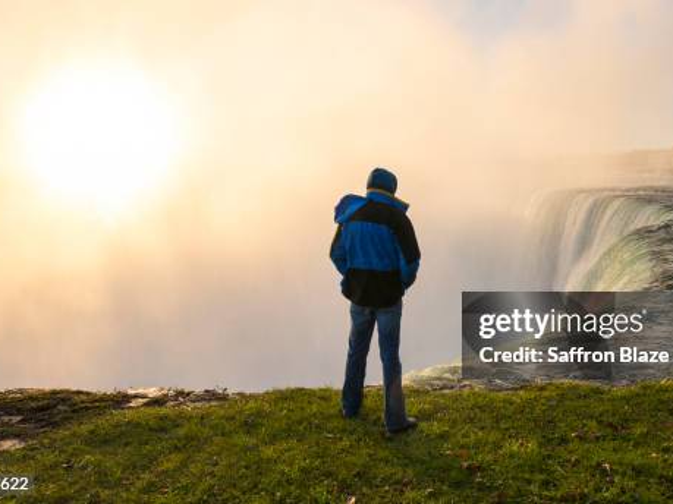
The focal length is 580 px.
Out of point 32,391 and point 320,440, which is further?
point 32,391

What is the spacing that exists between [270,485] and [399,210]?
3.84m

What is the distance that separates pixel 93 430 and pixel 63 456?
94 centimetres

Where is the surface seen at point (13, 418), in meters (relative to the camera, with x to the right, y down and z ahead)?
(-5.73, 2.97, 10.91)

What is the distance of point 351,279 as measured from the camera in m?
8.16

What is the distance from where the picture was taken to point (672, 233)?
25908 mm

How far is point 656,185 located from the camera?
62.1m

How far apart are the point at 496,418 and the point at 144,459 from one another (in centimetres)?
516

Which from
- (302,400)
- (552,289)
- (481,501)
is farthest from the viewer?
(552,289)

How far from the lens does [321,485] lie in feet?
23.0

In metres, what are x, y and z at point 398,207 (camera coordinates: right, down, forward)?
(0.85, -0.61, 7.93)

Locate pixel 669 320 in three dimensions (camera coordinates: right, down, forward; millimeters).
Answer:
(9593, 1968, 16165)

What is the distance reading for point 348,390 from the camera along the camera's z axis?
29.5 ft

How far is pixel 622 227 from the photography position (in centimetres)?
3139

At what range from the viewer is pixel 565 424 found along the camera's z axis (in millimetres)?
8358

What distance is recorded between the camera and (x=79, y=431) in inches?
380

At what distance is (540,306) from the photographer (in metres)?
29.8

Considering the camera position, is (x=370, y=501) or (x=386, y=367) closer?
(x=370, y=501)

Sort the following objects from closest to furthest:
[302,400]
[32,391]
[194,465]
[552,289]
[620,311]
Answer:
[194,465]
[302,400]
[32,391]
[620,311]
[552,289]

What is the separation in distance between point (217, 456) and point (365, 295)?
2.97m

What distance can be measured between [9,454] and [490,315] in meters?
19.3

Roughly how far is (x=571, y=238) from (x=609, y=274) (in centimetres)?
1453

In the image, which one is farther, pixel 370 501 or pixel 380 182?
pixel 380 182
